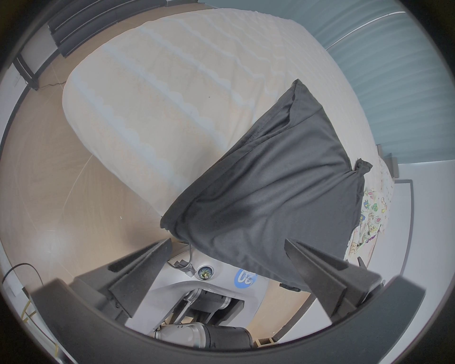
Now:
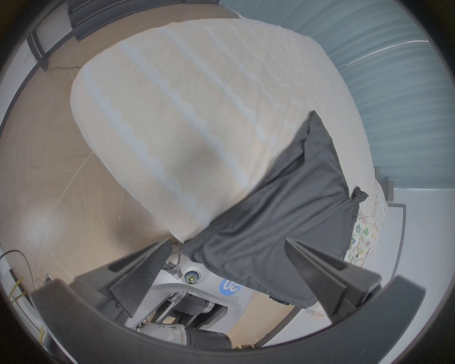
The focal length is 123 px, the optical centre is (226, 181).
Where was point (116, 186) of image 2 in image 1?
[115, 186]
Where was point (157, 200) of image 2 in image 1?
[135, 170]
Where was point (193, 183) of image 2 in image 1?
[169, 149]
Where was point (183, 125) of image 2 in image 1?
[157, 98]
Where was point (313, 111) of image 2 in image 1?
[297, 80]
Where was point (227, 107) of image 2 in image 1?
[200, 79]
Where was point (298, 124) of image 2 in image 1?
[280, 91]
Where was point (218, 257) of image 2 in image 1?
[203, 231]
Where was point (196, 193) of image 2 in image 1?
[172, 159]
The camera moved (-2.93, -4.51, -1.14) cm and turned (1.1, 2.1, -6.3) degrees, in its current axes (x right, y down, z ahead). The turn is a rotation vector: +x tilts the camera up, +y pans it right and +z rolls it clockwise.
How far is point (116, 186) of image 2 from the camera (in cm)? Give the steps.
Match in image 1: (115, 186)
Lens distortion: too large to triangulate
Estimated depth ~ 42.4 cm
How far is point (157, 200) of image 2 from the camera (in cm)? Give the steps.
Match in image 1: (135, 170)
Lens distortion: too large to triangulate
Estimated depth ~ 13.6 cm
